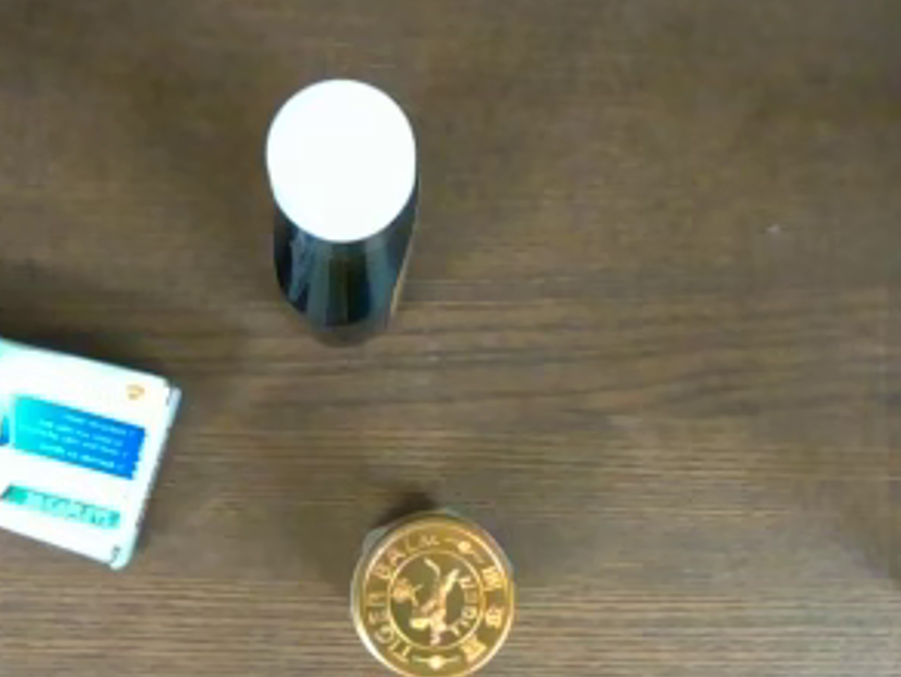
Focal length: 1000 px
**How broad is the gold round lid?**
1.5 inches

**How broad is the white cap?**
1.1 inches

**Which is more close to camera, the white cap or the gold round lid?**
The white cap

